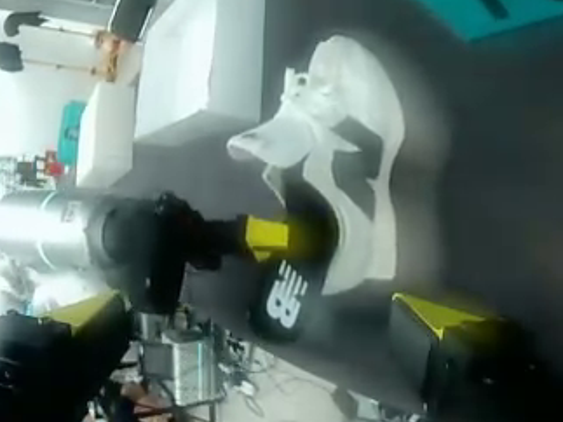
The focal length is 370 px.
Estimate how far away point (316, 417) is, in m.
1.369
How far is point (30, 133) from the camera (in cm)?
390.1
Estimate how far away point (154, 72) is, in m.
0.836
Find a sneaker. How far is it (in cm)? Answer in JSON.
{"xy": [337, 126], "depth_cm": 36.2}
